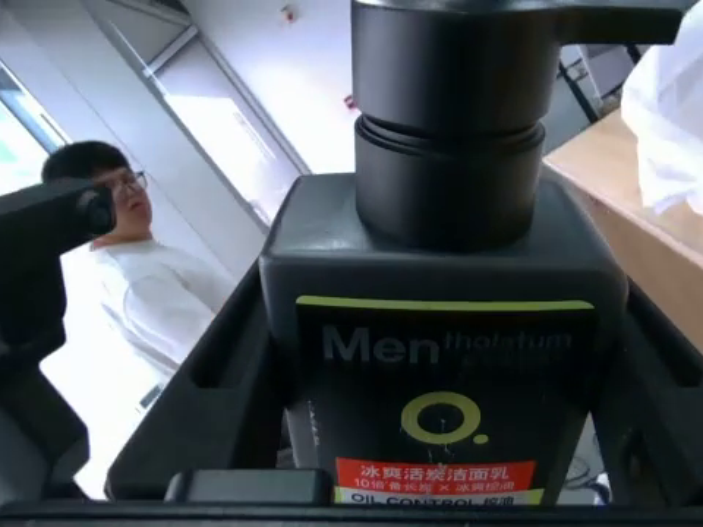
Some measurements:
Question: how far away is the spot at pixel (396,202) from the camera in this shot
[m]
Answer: 0.077 meters.

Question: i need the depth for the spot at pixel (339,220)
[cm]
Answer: 8.8 centimeters.

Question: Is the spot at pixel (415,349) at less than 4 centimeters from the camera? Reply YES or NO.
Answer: NO.

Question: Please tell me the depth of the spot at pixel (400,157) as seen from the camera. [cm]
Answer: 7.2 centimeters.

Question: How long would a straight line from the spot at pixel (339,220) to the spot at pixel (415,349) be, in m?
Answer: 0.027 meters.

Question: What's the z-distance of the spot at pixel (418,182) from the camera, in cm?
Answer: 7.3 centimeters.

